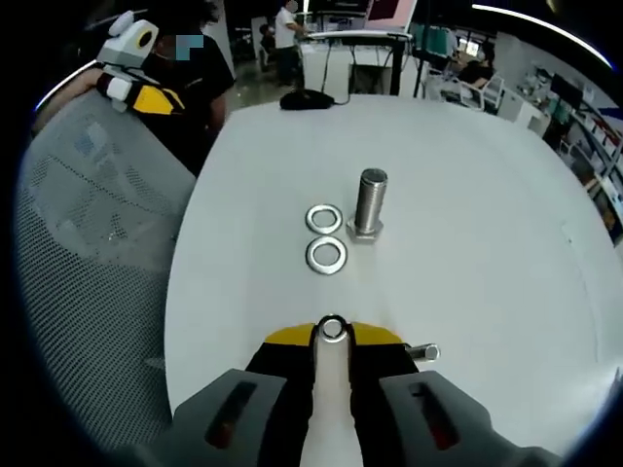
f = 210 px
The estimated width of the small washer at (321, 208) is 35 mm.
The distance from the camera to the black mouse comes out to 345 mm.
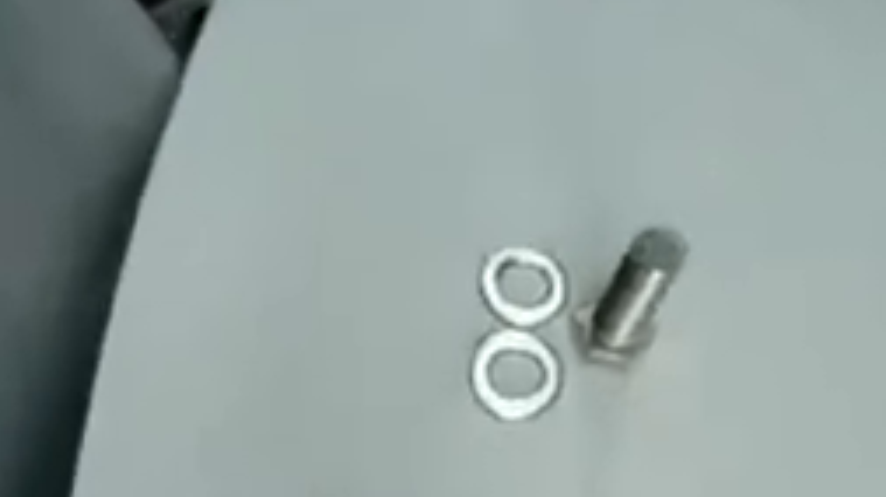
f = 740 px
The distance from the camera to the small washer at (513, 407) comes out to 268 mm.
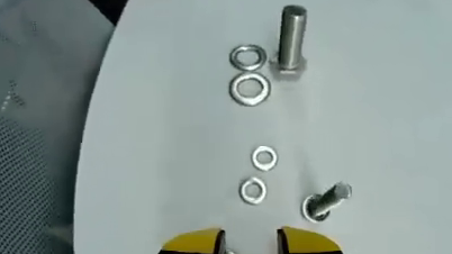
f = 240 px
The distance from the camera to the small washer at (254, 200) comes out to 158 mm.
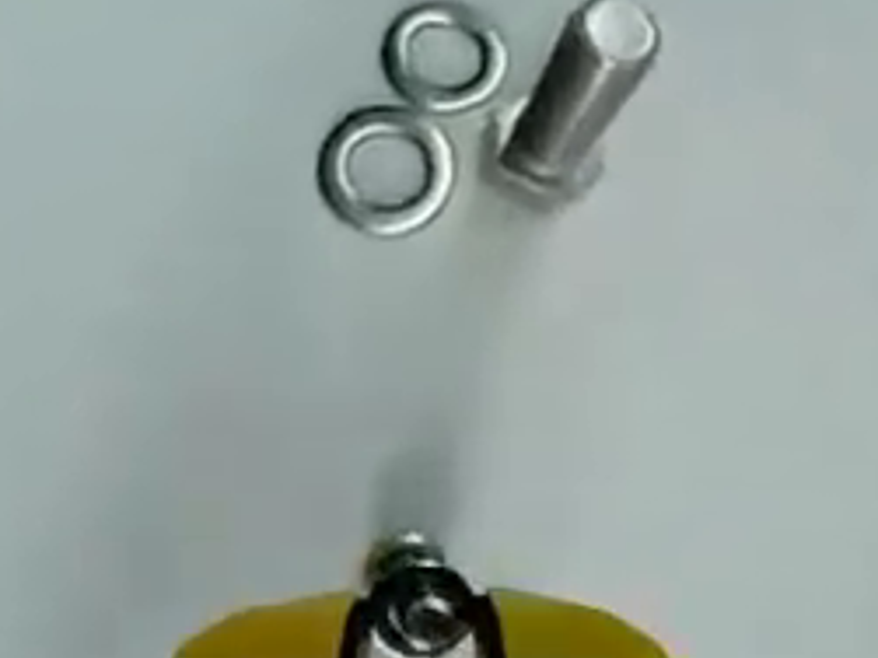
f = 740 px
The distance from the camera to the small washer at (365, 127) comes out to 196 mm.
